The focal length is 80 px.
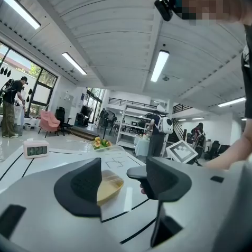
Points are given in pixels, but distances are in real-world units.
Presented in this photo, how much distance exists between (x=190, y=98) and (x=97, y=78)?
175.15 inches

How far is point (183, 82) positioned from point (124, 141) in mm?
3197

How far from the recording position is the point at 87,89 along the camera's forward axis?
4073 mm

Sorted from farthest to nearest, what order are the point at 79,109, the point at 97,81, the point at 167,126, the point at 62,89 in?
the point at 79,109 > the point at 97,81 > the point at 62,89 > the point at 167,126

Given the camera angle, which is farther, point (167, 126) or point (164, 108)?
point (164, 108)

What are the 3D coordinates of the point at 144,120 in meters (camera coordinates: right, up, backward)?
(0.736, 0.208, -3.118)

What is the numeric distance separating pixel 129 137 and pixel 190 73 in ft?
10.61

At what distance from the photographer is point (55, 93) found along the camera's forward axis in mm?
2521

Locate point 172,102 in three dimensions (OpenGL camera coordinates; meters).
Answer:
(2.200, 1.089, -3.316)

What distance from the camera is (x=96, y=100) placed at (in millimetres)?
4104

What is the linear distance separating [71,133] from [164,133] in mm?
3621

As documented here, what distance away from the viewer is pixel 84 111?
164.38 inches

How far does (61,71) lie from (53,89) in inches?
34.63

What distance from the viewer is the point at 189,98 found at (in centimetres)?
307.5

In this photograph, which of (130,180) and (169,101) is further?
(169,101)

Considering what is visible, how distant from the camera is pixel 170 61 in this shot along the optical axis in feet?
5.06

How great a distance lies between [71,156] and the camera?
41.9cm

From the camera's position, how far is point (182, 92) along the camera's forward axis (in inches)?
111.08

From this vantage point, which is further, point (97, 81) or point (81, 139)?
point (97, 81)

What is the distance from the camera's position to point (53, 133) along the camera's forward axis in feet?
8.12

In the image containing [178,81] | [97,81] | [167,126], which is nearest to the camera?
[167,126]

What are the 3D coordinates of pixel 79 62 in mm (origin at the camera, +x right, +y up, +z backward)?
(-1659, 2218, -2070)

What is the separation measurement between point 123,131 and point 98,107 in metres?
2.05
